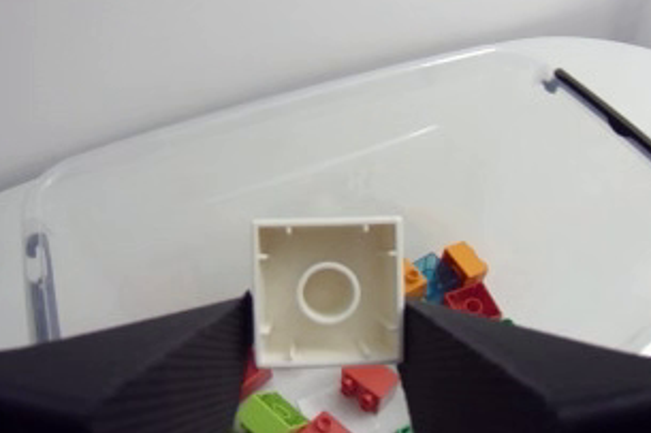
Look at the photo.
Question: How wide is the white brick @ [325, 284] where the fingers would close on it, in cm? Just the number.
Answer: 3.1

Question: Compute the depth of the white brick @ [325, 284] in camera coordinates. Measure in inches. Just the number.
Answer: 4.0

